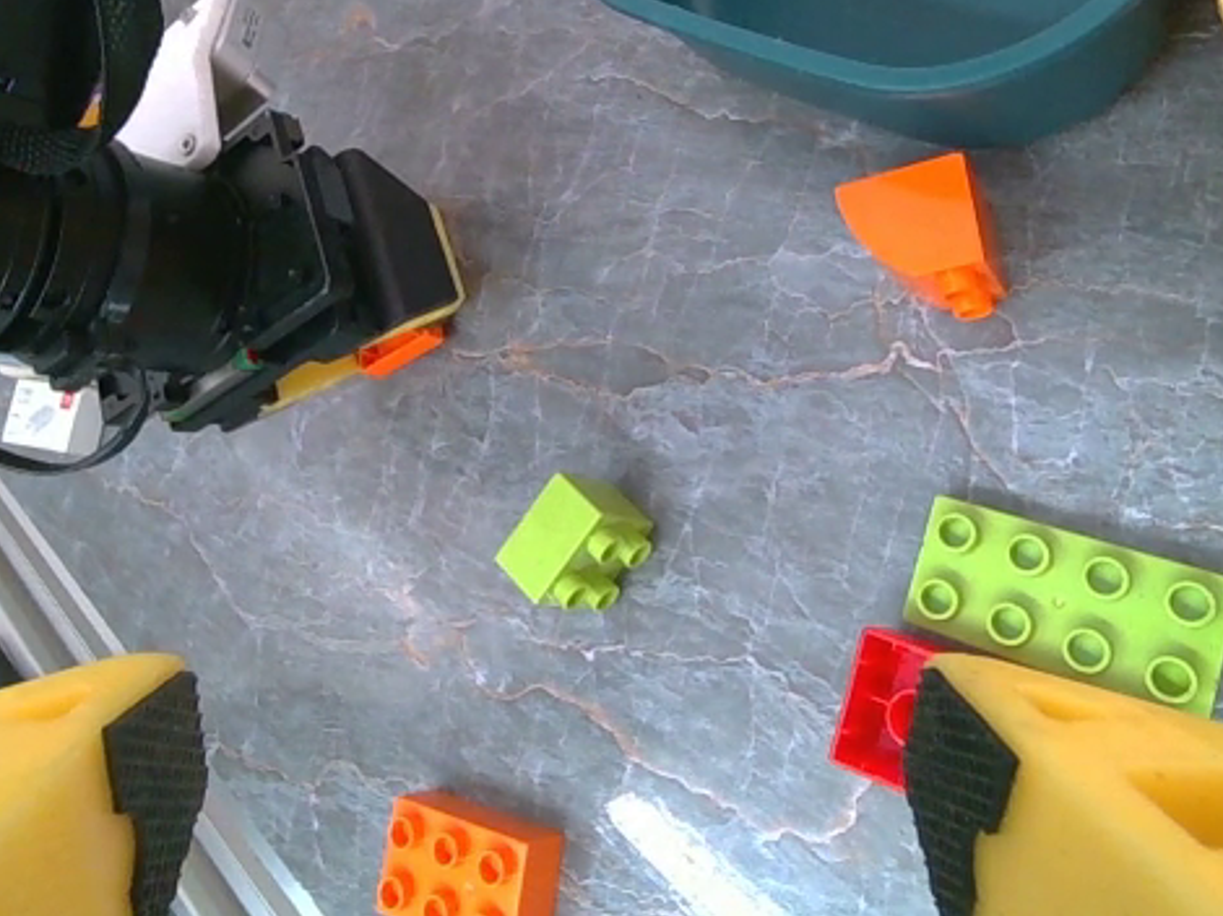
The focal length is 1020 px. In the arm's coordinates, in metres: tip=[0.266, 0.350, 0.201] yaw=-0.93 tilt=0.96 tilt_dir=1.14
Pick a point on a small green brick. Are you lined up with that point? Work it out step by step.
Small green brick: pixel (1068, 602)
Where the gripper would land if it went straight down: (989, 691)
Offset right in the picture ≈ 0.021 m
Offset up in the picture ≈ 0.018 m
Picture right, in the arm's axes = (cos(yaw), sin(yaw)) = (cos(-0.93), sin(-0.93)) = (0.598, -0.802)
Picture up, in the arm's axes = (-sin(yaw), cos(yaw)) = (0.802, 0.598)
Move = offset right × picture right + offset up × picture up = 0.021 × (0.598, -0.802) + 0.018 × (0.802, 0.598) = (0.027, -0.006) m
New position = tip + move = (0.266, 0.350) + (0.027, -0.006) = (0.293, 0.344) m
Length of the move = √(0.027² + (-0.006)²) = 0.028 m
Lined up (within 0.02 m)? 0.028 ≥ 0.02, so no
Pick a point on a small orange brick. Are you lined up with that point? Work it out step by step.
Small orange brick: pixel (472, 873)
Where the gripper would land if it went straight down: (989, 691)
Offset right in the picture ≈ -0.137 m
Offset up in the picture ≈ -0.048 m
Picture right, in the arm's axes = (cos(yaw), sin(yaw)) = (cos(-0.93), sin(-0.93)) = (0.598, -0.802)
Picture up, in the arm's axes = (-sin(yaw), cos(yaw)) = (0.802, 0.598)
Move = offset right × picture right + offset up × picture up = -0.137 × (0.598, -0.802) + (-0.048) × (0.802, 0.598) = (-0.120, 0.081) m
New position = tip + move = (0.266, 0.350) + (-0.120, 0.081) = (0.146, 0.431) m
Length of the move = √((-0.120)² + 0.081²) = 0.145 m
Lined up (within 0.02 m)? 0.145 ≥ 0.02, so no
